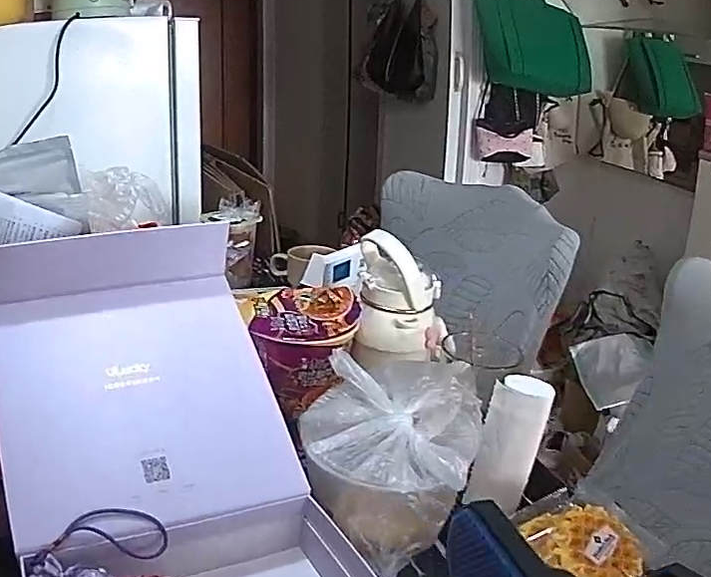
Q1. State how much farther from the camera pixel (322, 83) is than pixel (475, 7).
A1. 143 cm

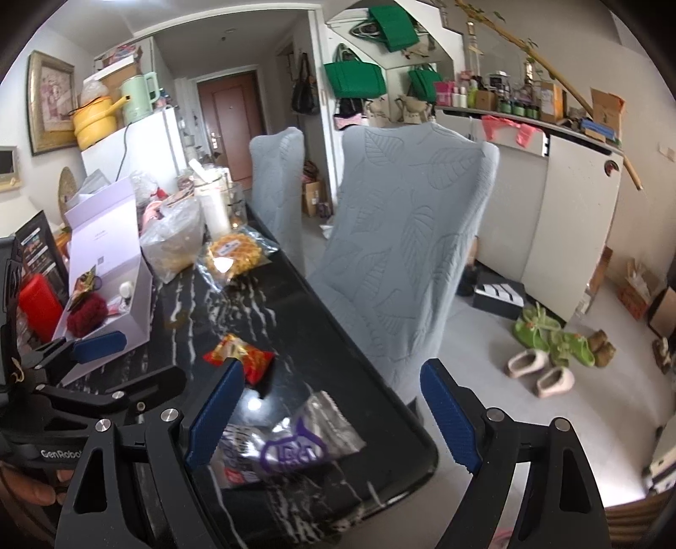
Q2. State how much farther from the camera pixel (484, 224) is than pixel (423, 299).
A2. 86 cm

